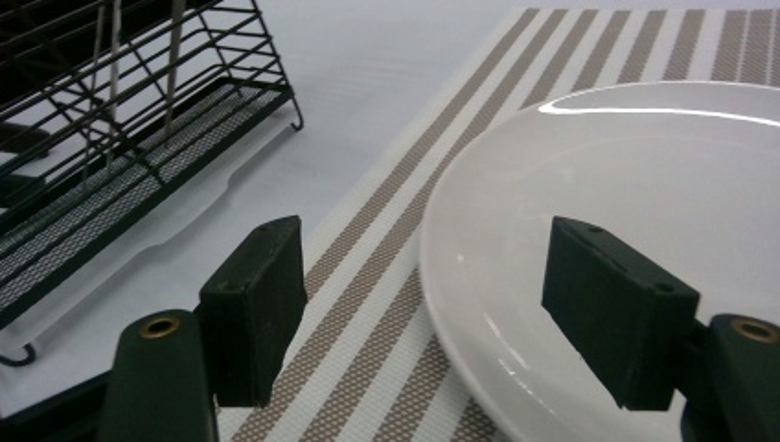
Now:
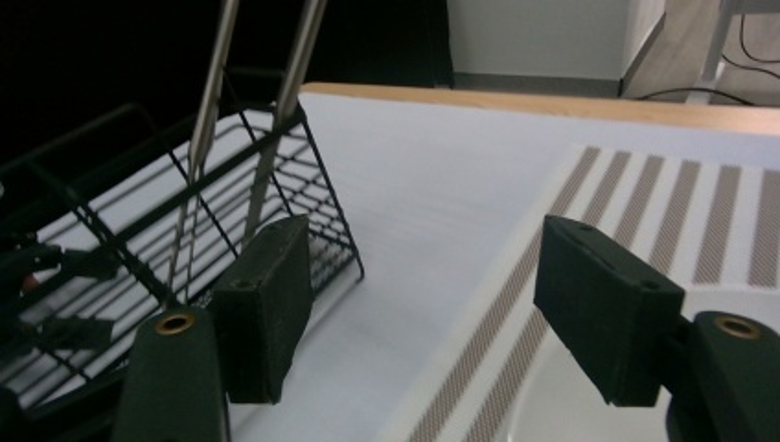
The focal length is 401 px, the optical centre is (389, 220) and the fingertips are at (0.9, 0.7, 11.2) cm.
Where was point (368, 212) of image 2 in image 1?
[311, 78]
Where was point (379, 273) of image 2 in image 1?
[320, 122]
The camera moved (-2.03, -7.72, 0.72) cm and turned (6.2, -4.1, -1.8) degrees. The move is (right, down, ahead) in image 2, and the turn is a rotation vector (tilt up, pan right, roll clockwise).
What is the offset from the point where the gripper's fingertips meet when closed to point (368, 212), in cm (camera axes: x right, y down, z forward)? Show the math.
In image 1: (311, 78)
Lens distortion: small
Without the rotation = (311, 78) rotated by (-6.2, 4.1, 1.8) degrees = (346, 125)
Shift in y = 125 - 212 = -87 px
Pixels from centre = 125 - 220 = -95 px
Depth = (focal length * move down - pixels from centre * move ahead) / shift = (401 * (-7.72) - (-95) * 0.72) / (-87) = (-3095.72 - (-68.4)) / (-87) = -3027.32 / (-87) = 34.8 cm
Right of the camera = (x - centre x) * depth / focal length = (368 - 389) * 34.8 / 401 = -1.8 cm
Down from the camera = (y - centre y) * depth / focal length = (212 - 220) * 34.8 / 401 = -0.7 cm
Offset = (right, down, depth) - fingertips = (-1.8, -0.7, 34.8) - (0.9, 0.7, 11.2) = (-2.7, -1.4, 23.6) cm
Would the fingertips close on that exact spot? no
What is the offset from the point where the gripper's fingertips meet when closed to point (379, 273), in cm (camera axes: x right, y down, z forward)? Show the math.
In image 1: (320, 122)
Lens distortion: small
Without the rotation = (320, 122) rotated by (-6.2, 4.1, 1.8) degrees = (353, 166)
Shift in y = 166 - 273 = -107 px
Pixels from centre = 166 - 220 = -54 px
Depth = (focal length * move down - pixels from centre * move ahead) / shift = (401 * (-7.72) - (-54) * 0.72) / (-107) = (-3095.72 - (-38.88)) / (-107) = -3056.84 / (-107) = 28.6 cm
Right of the camera = (x - centre x) * depth / focal length = (379 - 389) * 28.6 / 401 = -0.7 cm
Down from the camera = (y - centre y) * depth / focal length = (273 - 220) * 28.6 / 401 = 3.8 cm
Offset = (right, down, depth) - fingertips = (-0.7, 3.8, 28.6) - (0.9, 0.7, 11.2) = (-1.6, 3.1, 17.4) cm
Would the fingertips close on that exact spot? no
